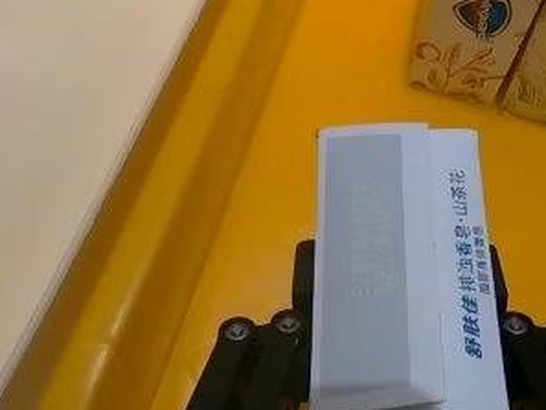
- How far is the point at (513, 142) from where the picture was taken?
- Around 27.4 centimeters.
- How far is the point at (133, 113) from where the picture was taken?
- Around 27.2 centimeters.
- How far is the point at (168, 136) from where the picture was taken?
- Around 18.6 centimeters.
